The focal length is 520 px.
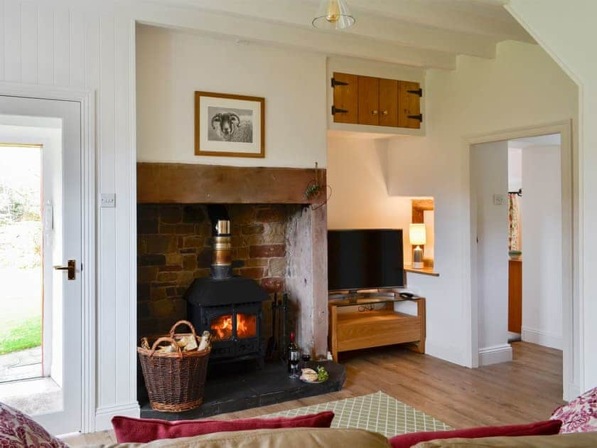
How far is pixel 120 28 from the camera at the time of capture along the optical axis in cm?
354

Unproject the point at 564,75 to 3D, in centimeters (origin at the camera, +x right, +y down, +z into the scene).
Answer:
(204, -114, 402)

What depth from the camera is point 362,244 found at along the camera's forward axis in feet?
17.3

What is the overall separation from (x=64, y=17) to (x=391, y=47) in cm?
270

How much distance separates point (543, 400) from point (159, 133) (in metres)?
3.52

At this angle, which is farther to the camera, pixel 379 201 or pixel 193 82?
pixel 379 201

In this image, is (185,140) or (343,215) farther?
(343,215)

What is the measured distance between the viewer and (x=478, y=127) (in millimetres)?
4746

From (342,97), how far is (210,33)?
4.68 ft

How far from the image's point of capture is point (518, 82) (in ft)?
14.4

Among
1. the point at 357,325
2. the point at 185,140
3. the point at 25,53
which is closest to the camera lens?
the point at 25,53

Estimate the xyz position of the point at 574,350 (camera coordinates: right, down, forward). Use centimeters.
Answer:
(210, 96, 397)

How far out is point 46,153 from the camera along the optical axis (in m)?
3.43

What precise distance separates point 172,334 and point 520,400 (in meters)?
2.63

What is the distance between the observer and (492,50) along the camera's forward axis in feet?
15.0

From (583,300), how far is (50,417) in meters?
3.31

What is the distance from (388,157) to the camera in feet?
19.0

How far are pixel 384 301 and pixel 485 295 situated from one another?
1.00m

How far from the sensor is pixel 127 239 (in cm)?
357

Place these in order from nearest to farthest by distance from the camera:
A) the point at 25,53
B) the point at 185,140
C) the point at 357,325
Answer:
1. the point at 25,53
2. the point at 185,140
3. the point at 357,325

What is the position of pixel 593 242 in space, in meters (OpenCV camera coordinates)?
(1.60, 0.10, 2.83)

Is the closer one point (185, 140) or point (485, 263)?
point (185, 140)

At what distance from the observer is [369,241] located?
533 centimetres
